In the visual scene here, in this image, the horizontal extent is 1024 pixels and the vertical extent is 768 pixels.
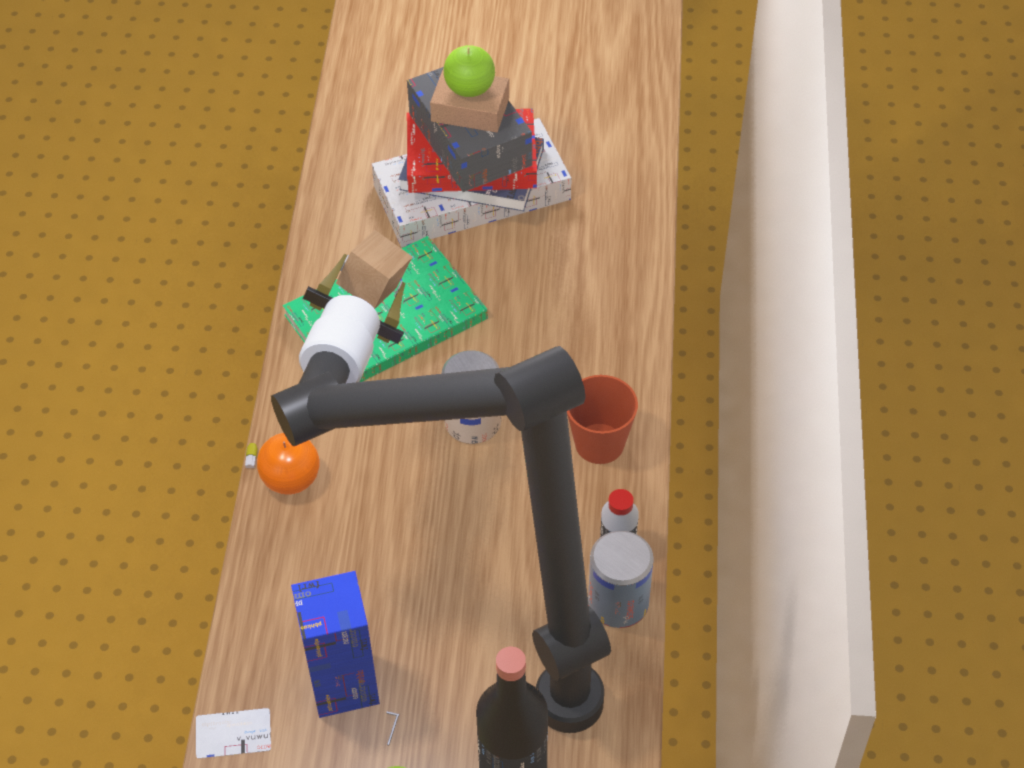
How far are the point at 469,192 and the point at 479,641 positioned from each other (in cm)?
67.4

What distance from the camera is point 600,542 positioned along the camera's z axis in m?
2.111

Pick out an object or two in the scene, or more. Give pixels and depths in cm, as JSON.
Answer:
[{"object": "cube", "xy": [374, 269], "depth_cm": 208.4}, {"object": "bottle", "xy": [512, 718], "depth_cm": 185.8}]

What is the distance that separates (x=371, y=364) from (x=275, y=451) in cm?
21.0

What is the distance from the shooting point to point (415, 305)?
244.3cm

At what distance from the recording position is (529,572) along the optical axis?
221.5 centimetres

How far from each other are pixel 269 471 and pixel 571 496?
565mm

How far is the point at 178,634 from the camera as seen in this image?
123.20 inches

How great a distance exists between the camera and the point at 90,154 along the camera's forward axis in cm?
382.4

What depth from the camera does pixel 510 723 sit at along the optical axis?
1.861 metres

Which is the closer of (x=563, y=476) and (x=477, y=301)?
(x=563, y=476)

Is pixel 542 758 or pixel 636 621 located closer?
pixel 542 758

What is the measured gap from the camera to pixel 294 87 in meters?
3.939

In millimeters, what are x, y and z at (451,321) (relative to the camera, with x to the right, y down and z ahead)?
(-82, -84, 2426)

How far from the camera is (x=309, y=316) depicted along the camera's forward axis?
243.4 centimetres

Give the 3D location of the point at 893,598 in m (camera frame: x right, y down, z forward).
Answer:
(0.670, 0.377, 3.157)

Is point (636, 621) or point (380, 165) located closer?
point (636, 621)

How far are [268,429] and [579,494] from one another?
1.368 feet
